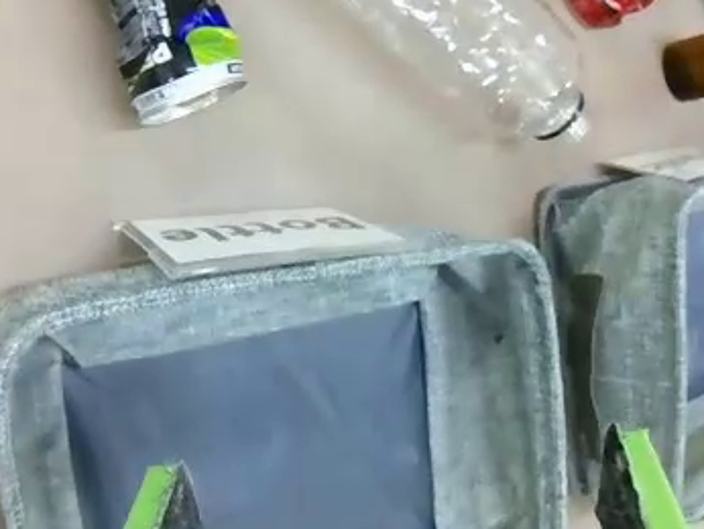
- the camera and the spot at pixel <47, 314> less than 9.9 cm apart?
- No.
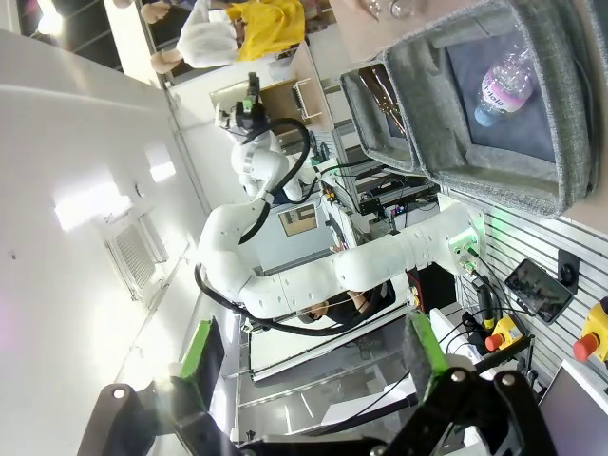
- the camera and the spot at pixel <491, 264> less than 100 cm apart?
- Yes.
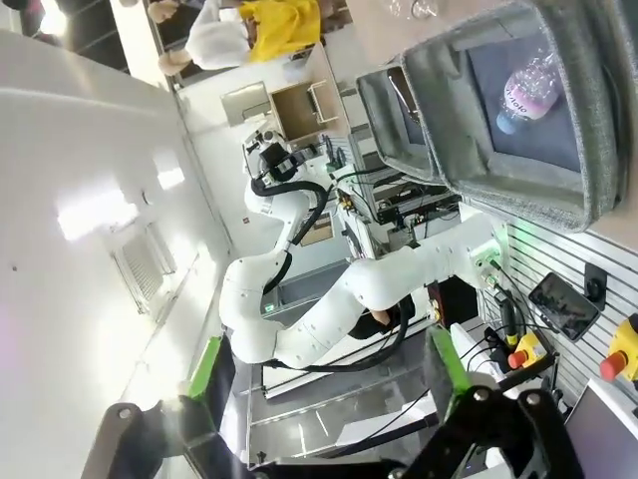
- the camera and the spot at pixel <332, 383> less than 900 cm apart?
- Yes.
